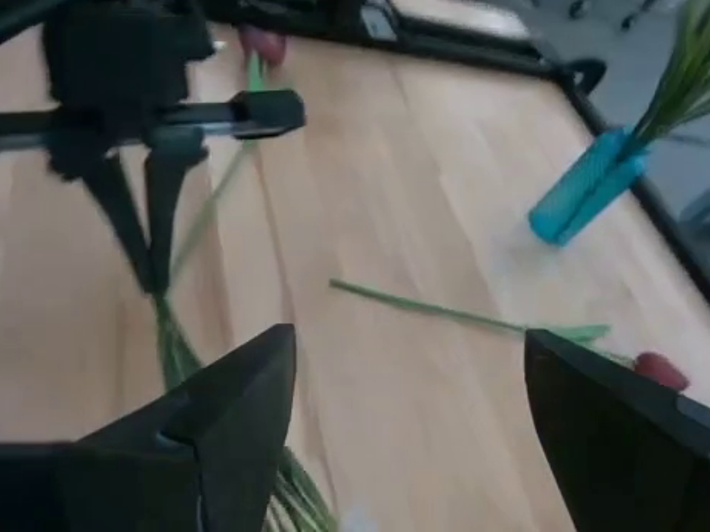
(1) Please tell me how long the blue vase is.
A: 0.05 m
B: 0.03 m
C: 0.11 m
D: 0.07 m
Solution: C: 0.11 m
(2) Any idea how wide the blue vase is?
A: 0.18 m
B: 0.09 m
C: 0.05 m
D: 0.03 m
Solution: C: 0.05 m
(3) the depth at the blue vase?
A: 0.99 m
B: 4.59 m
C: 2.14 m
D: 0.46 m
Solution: D: 0.46 m
